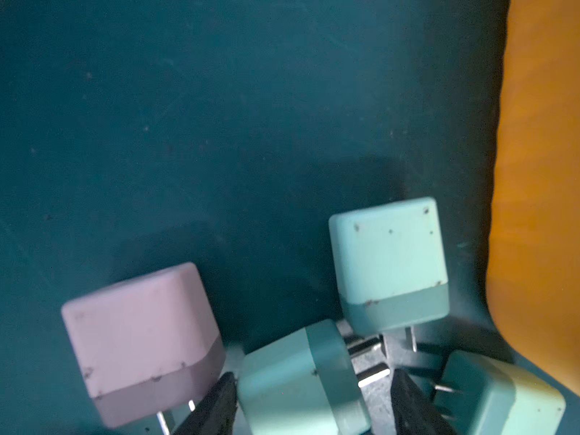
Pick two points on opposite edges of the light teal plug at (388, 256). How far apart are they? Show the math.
Actual size ≈ 4.4 cm
Opposite edges: (380, 205), (399, 327)
Size in the image = √((399 − 380)² + (327 − 205)²) = 123 px
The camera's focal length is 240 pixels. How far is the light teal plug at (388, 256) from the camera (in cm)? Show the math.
Distance from the camera = focal length × actual size ÷ size in the image = 240 × 4.4 ÷ 123 = 8.6 cm
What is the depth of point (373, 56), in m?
0.104
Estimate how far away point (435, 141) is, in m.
0.112
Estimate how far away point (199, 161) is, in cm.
10.2
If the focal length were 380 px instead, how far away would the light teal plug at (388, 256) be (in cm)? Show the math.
Distance from the camera = focal length × actual size ÷ size in the image = 380 × 4.4 ÷ 123 = 13.6 cm
